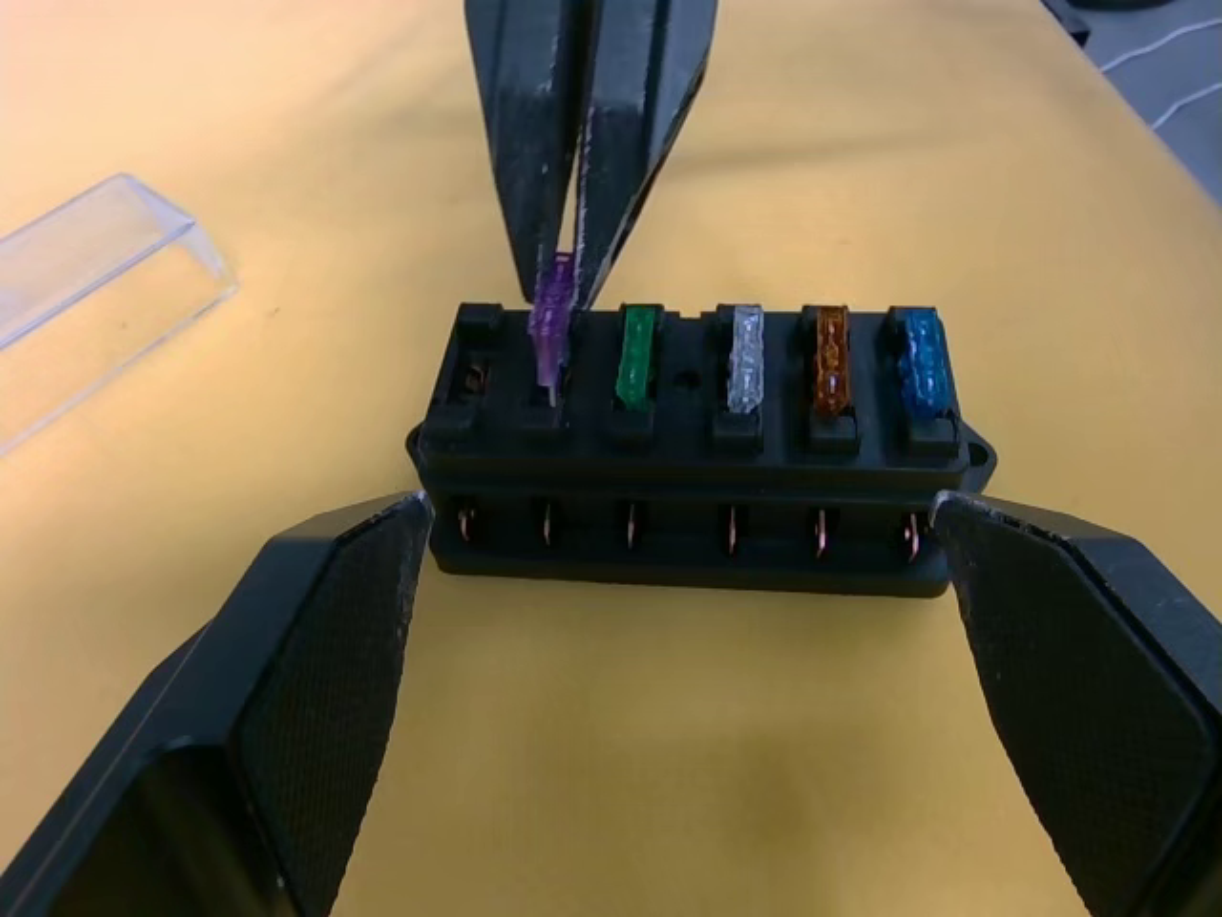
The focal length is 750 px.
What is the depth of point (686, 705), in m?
0.124
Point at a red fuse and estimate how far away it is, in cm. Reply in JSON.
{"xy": [833, 390], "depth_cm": 11.9}
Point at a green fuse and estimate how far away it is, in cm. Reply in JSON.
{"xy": [638, 316], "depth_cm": 12.9}
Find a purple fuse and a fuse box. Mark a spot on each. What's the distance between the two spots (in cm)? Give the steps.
Purple fuse: at (554, 304), depth ≈ 11.1 cm
Fuse box: at (739, 447), depth ≈ 11.9 cm
Offset across the image ≈ 3.5 cm
Depth offset = 11.9 - 11.1 = 0.8 cm
Total distance = sqrt(offset across the image^2 + depth offset^2) = sqrt(3.5^2 + 0.8^2) = 3.6 cm
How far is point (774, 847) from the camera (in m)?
0.109
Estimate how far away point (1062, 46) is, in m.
0.230
